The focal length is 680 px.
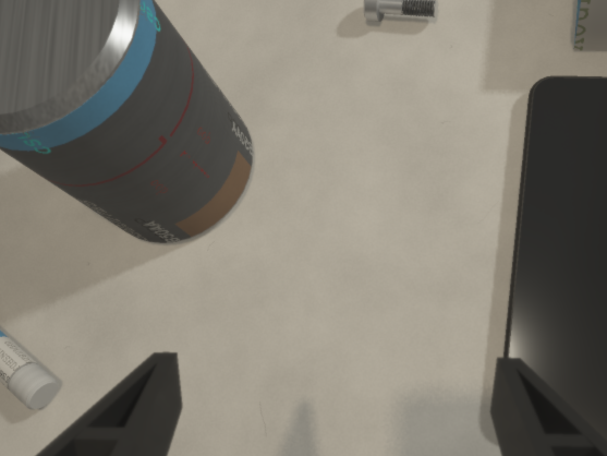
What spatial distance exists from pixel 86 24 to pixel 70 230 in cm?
13.5

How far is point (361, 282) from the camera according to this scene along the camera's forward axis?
0.27 meters

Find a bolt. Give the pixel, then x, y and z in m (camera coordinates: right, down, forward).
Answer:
[396, 6], at (0.042, -0.100, 0.303)

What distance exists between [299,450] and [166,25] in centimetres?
16.1

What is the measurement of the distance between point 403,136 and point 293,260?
7.1cm

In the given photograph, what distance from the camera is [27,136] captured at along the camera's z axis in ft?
0.70

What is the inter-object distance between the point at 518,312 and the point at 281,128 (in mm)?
135

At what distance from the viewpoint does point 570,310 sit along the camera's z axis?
23.9 centimetres

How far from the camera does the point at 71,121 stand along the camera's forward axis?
0.690 ft

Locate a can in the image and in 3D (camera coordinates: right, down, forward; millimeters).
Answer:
[94, 97], at (-63, -39, 208)

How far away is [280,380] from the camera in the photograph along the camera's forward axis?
0.883ft

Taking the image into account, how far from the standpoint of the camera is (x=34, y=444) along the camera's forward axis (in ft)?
0.95

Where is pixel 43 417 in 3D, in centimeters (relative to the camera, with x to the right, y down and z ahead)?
(-11.0, 8.0, 29.3)

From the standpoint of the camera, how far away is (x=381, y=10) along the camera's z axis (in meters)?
0.31

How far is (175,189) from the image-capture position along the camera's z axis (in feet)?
0.86

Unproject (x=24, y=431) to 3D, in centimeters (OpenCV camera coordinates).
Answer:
(-11.8, 8.6, 29.3)
